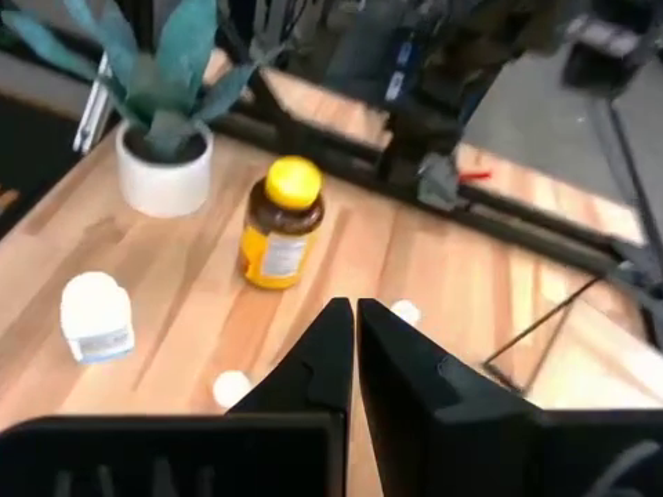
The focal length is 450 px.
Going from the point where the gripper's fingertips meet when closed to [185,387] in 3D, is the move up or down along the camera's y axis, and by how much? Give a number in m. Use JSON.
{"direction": "down", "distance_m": 0.107}

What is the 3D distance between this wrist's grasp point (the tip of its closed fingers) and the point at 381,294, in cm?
42.1

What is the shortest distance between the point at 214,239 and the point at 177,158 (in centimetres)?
9.8

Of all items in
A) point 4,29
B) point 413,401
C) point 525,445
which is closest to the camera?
point 525,445

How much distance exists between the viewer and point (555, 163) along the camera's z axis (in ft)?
8.488

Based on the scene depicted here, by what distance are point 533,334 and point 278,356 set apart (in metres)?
0.318

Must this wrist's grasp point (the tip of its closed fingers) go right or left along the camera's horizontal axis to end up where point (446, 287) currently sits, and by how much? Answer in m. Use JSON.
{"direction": "right", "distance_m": 0.134}

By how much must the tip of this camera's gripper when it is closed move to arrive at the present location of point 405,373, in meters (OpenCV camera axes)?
(0.004, 0.002, -0.040)

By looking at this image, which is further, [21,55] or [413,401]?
[21,55]

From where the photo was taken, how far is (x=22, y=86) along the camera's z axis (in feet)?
5.757

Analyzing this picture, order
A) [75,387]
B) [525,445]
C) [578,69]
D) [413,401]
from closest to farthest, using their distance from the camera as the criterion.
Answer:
[525,445] < [413,401] < [578,69] < [75,387]

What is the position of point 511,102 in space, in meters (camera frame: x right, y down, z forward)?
(1.168, -0.947, 2.932)

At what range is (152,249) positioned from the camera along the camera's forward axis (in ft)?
1.558

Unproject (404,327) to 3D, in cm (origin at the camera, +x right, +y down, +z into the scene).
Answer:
(1.4, 1.5, 8.7)

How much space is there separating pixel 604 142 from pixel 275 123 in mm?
2989

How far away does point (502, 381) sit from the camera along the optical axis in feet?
1.636

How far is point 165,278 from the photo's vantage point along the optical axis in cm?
45.9

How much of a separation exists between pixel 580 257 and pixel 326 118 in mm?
423

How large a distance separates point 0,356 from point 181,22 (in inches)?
13.30

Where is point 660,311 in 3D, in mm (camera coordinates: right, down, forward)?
(445, 85, 615)

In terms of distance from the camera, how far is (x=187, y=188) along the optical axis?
482mm

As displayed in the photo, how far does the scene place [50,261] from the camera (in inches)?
17.02

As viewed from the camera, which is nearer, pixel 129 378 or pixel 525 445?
pixel 525 445

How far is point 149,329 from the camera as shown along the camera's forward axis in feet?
1.384

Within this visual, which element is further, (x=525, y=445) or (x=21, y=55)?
(x=21, y=55)

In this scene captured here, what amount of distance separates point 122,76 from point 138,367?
0.877 ft

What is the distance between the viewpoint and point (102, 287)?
34.2cm
